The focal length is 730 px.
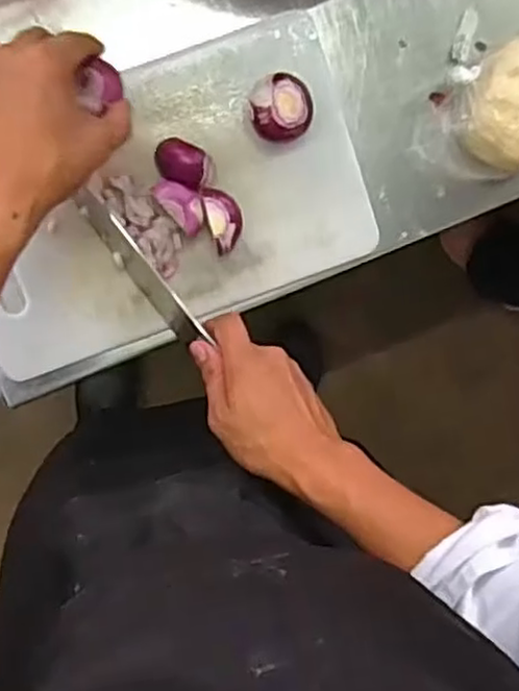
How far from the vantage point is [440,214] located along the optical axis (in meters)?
0.637

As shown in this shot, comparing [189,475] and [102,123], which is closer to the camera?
[102,123]

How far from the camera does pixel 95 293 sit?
0.594 metres

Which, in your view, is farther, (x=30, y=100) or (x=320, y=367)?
(x=320, y=367)

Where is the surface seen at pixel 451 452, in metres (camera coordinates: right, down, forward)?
(0.387, 0.218, 1.488)

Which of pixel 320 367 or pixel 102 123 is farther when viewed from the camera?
pixel 320 367

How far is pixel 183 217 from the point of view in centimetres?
56.9

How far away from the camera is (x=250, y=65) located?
596mm

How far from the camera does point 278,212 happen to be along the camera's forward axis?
61.5 cm

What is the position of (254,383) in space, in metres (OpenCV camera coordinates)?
(-0.004, 0.027, 0.528)

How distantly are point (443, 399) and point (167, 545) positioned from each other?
112.7 cm

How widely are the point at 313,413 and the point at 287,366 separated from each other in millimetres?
40

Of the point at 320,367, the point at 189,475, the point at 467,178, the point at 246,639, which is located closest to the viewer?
the point at 246,639

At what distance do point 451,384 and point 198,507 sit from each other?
1.068 meters

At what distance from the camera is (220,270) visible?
1.987 feet

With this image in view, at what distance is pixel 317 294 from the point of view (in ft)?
4.515

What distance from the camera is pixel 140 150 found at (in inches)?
23.16

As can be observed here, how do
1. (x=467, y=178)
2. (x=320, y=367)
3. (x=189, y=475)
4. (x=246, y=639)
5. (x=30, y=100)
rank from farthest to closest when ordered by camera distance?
(x=320, y=367) > (x=467, y=178) > (x=189, y=475) > (x=30, y=100) > (x=246, y=639)

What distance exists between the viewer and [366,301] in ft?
4.655

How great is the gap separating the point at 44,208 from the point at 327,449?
0.243 meters

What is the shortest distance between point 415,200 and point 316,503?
0.286 m

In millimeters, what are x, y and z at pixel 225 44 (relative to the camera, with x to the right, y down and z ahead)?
(-27, -235, 591)

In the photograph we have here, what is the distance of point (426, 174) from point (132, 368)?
0.869 meters
